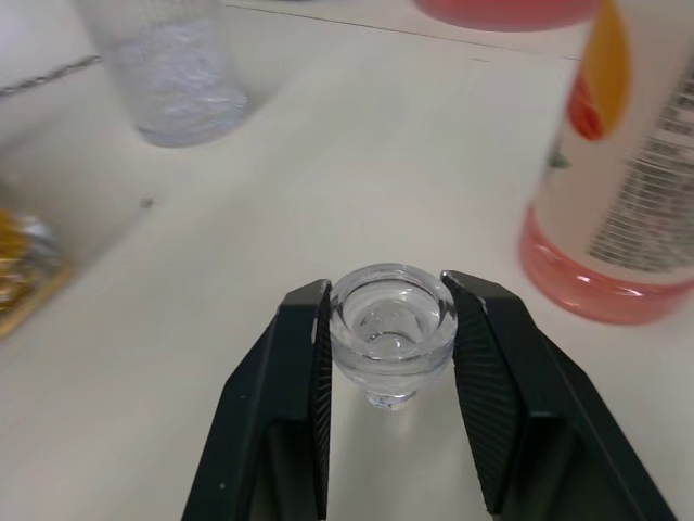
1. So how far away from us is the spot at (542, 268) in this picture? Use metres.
0.157 m
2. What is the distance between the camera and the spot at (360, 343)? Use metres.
0.089 m
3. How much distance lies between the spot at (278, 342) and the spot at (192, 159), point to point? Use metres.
0.197 m
